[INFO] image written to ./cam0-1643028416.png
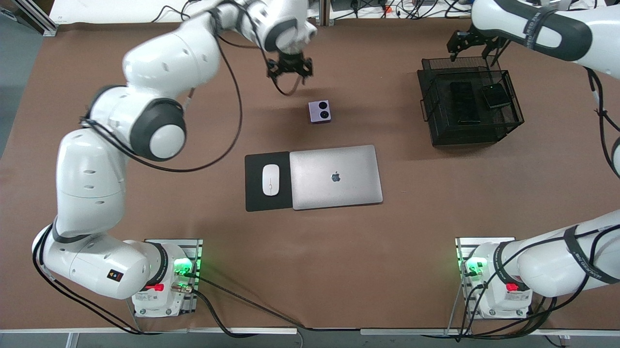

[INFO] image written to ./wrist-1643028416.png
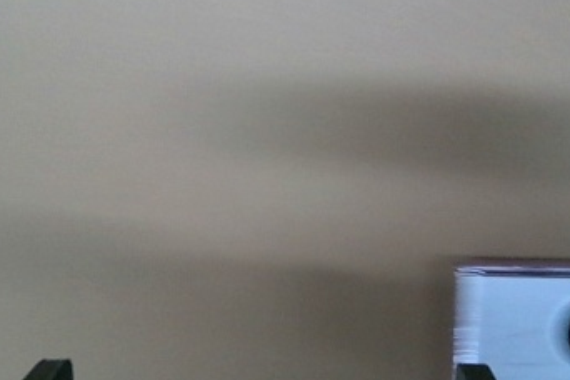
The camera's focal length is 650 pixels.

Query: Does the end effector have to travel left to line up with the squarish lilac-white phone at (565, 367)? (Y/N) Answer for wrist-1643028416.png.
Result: N.
